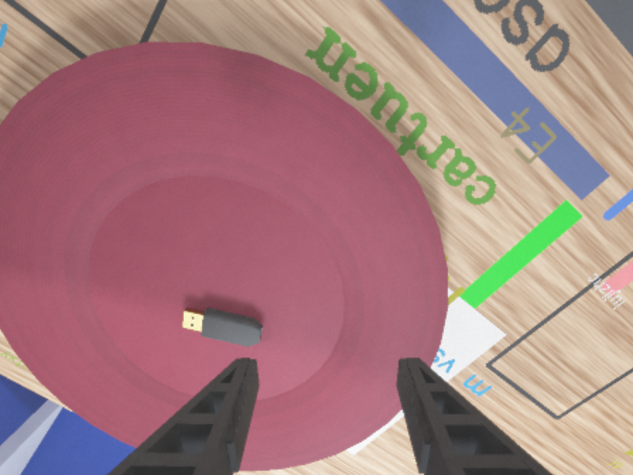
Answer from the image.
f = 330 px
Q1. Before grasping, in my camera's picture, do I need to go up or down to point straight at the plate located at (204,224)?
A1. To point straight at the plate located at (204,224), the robot's hand shifts in its camera picture up.

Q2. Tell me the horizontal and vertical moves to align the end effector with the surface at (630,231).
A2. In the wrist camera view, aligning the jaws with the surface at (630,231) takes a move of 159 mm right and 27 mm up.

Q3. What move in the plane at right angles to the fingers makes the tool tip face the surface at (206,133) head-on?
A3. To face the surface at (206,133) head-on, the hand should translate 57 mm left and 75 mm up.

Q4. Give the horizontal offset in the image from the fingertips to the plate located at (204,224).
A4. I need to move sideways to line up with the plate located at (204,224), and the move is 67 mm left.

